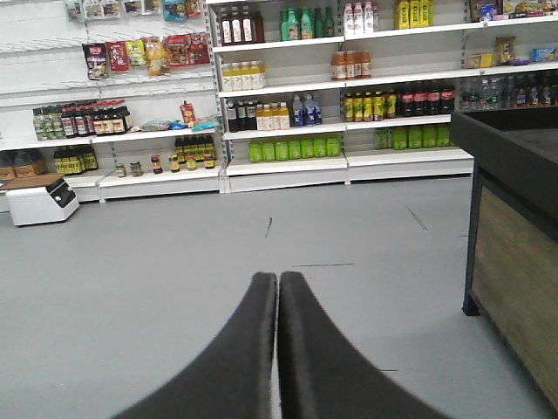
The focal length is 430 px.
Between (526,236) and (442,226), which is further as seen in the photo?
(442,226)

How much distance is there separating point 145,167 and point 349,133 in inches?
64.09

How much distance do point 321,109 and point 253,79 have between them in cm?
62.8

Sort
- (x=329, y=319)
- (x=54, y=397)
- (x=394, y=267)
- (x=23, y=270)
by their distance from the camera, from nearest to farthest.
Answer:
1. (x=329, y=319)
2. (x=54, y=397)
3. (x=394, y=267)
4. (x=23, y=270)

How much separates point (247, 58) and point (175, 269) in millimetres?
1781

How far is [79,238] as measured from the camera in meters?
2.601

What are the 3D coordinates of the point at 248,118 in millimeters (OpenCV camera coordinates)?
(-199, -579, 3161)

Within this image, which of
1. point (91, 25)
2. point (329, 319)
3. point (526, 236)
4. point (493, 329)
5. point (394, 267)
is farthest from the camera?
point (91, 25)

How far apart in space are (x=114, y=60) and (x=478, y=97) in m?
2.642

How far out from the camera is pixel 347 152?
11.048ft

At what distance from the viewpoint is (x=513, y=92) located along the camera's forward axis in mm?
3001

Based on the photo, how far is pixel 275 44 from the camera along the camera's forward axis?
2.863 metres

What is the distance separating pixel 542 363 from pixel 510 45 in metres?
2.611

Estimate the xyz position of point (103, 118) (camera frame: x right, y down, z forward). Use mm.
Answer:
(-1237, -567, 3116)

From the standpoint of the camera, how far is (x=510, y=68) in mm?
2854

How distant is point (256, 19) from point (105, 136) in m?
1.356

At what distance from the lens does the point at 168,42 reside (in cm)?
317.0

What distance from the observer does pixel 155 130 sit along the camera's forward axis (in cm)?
317.0

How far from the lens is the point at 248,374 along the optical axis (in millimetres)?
70

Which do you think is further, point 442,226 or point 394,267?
point 442,226

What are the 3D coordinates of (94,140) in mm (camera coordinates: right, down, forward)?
(-1303, -405, 3125)

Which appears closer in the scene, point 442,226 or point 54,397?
point 54,397

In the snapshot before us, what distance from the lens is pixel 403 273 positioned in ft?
6.267
